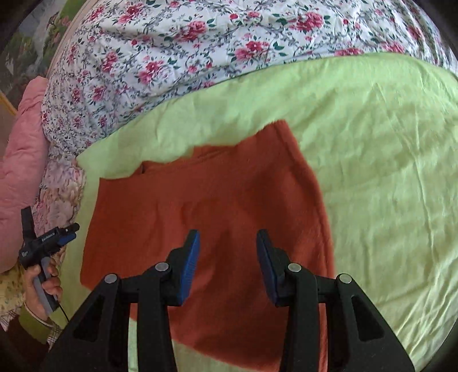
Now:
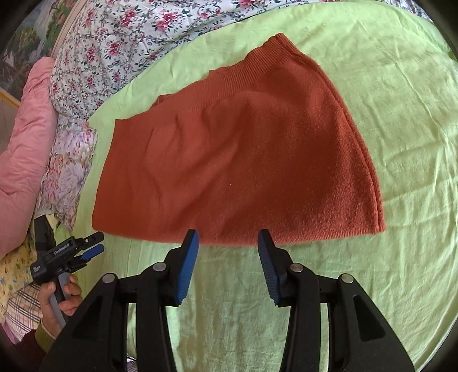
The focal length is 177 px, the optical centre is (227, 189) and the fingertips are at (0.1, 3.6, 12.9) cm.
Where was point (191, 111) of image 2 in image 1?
[171, 203]
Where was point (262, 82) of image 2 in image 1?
[249, 193]
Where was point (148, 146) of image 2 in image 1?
[131, 224]
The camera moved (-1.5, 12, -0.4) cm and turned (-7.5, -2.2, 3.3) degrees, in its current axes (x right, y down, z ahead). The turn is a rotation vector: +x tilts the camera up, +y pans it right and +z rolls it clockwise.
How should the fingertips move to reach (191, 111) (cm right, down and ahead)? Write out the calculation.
Match in image 1: (171, 203)
Lens distortion: too large to triangulate
Depth: about 27.8 cm
Right of the camera: about -6.1 cm
Down from the camera: about -13.4 cm
From the fingertips = (right, down, depth) - fingertips = (-6.1, -13.4, 27.8) - (0.1, 3.6, 12.9) = (-6.2, -17.0, 14.9) cm
If I closed now, would that point be between the fingertips? no
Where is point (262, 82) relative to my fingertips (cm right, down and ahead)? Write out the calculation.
Match in image 1: (249, 193)
Lens distortion: too large to triangulate
Depth: about 20.1 cm
Right of the camera: about 4.6 cm
Down from the camera: about -14.3 cm
From the fingertips = (right, down, depth) - fingertips = (4.6, -14.3, 20.1) - (0.1, 3.6, 12.9) = (4.5, -17.9, 7.2) cm
If I closed now, would that point be between the fingertips? no
